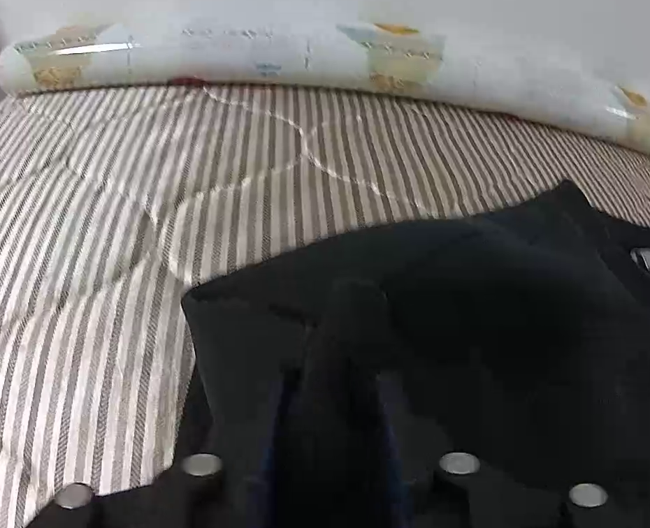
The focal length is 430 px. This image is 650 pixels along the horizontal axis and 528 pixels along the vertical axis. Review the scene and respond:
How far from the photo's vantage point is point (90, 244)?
0.618 feet

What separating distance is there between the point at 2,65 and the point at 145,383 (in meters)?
0.301

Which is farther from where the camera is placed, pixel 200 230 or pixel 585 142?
pixel 585 142

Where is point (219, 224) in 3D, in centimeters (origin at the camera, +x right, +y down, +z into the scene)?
(-5.2, -1.9, 20.5)

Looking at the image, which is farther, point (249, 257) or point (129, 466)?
point (249, 257)

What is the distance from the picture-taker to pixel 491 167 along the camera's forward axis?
0.275 metres

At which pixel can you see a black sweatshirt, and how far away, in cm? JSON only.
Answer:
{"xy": [581, 348], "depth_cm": 15.9}

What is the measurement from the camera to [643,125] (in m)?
0.316

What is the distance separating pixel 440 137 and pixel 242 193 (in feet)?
0.495

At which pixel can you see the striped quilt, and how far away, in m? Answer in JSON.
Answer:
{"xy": [56, 278], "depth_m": 0.174}

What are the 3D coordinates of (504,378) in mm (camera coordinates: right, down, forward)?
(69, 44, 151)

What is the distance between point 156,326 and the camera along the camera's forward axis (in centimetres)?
16.6

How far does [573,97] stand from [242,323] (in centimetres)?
32.4

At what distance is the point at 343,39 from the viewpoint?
28.2cm

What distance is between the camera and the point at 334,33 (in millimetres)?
281

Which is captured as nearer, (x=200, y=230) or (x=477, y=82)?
(x=200, y=230)

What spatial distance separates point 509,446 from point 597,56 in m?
0.351

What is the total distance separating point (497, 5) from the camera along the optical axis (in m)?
0.274

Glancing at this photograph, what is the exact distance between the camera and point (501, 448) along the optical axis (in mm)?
137

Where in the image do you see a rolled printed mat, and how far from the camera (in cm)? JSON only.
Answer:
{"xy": [336, 54], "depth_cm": 28.5}
